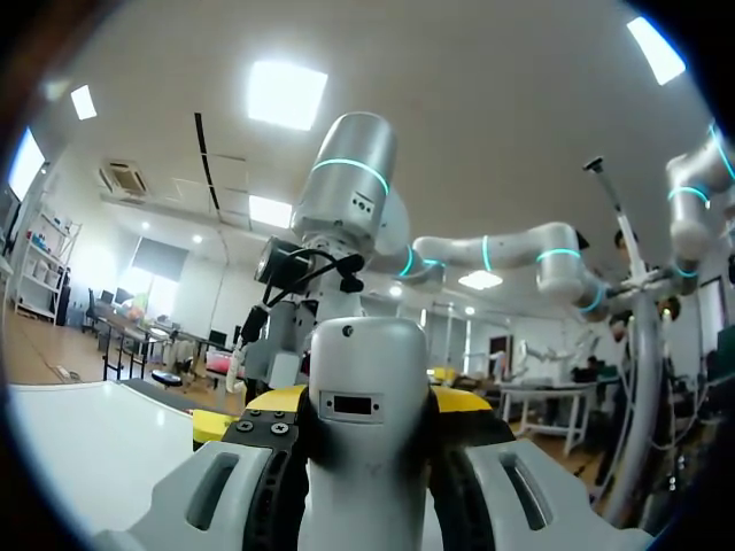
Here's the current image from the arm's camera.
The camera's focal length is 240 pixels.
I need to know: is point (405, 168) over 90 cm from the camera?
yes
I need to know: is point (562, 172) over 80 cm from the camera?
yes
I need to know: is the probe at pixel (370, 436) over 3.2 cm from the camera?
yes
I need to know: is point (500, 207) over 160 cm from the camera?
yes
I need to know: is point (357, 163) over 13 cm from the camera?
yes
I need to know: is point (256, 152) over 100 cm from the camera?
yes
